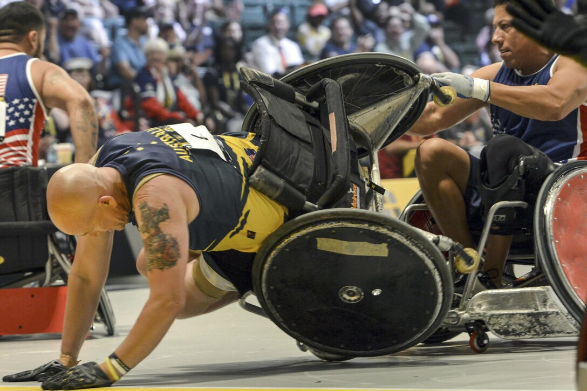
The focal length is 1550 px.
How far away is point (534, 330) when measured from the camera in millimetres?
6387

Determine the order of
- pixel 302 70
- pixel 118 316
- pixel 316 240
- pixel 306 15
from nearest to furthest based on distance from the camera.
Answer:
1. pixel 316 240
2. pixel 302 70
3. pixel 118 316
4. pixel 306 15

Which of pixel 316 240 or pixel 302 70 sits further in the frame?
pixel 302 70

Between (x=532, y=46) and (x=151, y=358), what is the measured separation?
89.2 inches

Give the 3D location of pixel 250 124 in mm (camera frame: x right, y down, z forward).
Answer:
(-193, -320, 6965)

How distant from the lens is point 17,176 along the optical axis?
8758mm

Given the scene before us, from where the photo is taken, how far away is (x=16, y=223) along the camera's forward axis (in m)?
8.66

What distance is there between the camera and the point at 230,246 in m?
5.80

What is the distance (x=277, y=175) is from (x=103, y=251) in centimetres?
79

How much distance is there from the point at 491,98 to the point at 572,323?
1.15m

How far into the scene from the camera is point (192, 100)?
1908 cm

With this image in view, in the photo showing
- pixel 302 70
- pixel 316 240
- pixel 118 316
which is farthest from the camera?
pixel 118 316

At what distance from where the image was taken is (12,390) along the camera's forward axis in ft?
17.8

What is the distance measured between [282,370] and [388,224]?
0.98m

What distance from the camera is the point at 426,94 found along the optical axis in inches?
266

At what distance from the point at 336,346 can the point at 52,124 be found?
11.1m

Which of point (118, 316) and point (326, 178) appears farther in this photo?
point (118, 316)

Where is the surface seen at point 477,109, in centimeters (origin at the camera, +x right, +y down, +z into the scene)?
(93, -43, 784)

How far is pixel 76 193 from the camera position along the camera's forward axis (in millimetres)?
4996

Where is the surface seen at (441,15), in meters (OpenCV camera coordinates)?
(2.27, -2.77, 23.81)

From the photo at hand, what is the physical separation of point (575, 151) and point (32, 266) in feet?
10.9

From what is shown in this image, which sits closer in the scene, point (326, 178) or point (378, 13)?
point (326, 178)

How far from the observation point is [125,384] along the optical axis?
212 inches
